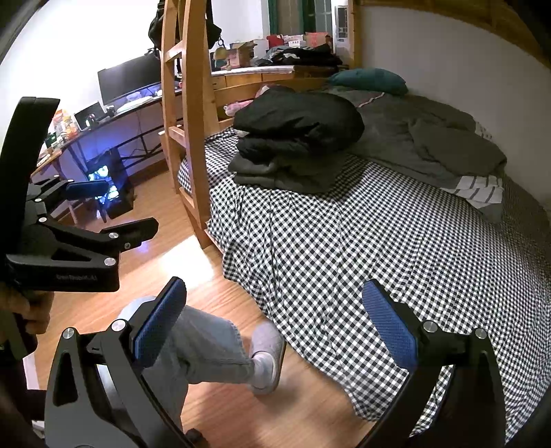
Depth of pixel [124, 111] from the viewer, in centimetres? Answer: 101.9 cm.
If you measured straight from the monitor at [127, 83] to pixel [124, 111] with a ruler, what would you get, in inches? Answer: 15.6 in.
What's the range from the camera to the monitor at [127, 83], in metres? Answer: 1.107 m.
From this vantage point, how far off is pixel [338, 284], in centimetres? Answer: 36.4 cm.
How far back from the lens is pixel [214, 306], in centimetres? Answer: 82.6 cm.
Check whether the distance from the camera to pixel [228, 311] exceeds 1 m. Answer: No.
